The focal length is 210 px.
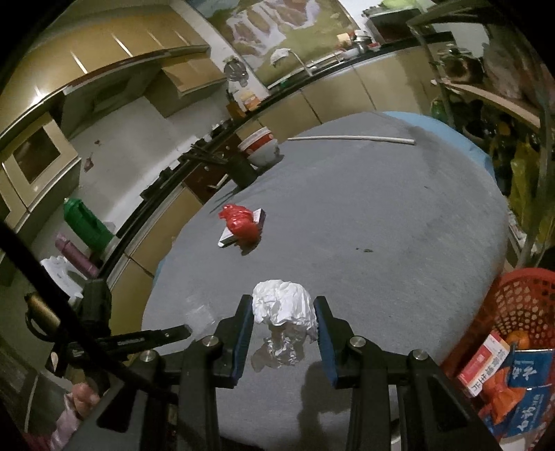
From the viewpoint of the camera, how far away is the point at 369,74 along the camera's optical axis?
0.994 m

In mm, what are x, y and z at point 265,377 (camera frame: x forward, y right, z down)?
(188, -16, 138)

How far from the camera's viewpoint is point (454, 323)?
11.8cm

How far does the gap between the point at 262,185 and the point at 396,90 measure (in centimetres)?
130.2

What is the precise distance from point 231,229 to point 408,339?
0.994ft

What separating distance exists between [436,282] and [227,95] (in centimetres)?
231.9

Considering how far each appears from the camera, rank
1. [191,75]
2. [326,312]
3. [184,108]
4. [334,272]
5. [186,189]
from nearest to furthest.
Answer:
[326,312] < [334,272] < [186,189] < [191,75] < [184,108]

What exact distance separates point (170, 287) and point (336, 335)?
49.9 centimetres

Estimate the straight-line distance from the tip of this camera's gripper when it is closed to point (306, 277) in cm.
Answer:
12.7

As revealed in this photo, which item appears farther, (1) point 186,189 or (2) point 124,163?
(2) point 124,163

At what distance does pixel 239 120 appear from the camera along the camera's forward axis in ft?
4.445

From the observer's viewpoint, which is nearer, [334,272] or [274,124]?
[334,272]

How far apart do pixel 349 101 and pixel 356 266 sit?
1469 millimetres

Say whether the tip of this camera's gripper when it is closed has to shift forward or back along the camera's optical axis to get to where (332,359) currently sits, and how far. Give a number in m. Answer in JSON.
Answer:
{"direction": "back", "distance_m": 0.057}

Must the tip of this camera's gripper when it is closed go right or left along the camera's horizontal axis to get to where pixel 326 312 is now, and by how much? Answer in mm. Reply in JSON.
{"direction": "right", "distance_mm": 21}

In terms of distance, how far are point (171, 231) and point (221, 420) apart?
0.782 meters

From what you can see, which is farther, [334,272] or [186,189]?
[186,189]

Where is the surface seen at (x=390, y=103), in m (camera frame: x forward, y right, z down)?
(1.097, 0.759, -0.978)

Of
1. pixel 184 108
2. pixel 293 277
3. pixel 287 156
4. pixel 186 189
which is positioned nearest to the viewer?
pixel 293 277

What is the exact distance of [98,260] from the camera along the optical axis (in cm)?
64.1

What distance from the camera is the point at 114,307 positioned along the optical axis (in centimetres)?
55.3

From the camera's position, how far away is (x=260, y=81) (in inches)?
65.52

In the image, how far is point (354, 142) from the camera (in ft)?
1.423

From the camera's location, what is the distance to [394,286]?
17.7cm

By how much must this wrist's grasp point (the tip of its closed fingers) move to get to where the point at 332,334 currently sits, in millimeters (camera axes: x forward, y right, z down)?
(-47, 21, 2)

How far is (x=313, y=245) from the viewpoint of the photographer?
0.285m

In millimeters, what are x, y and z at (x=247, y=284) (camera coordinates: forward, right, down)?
(310, -50, 59)
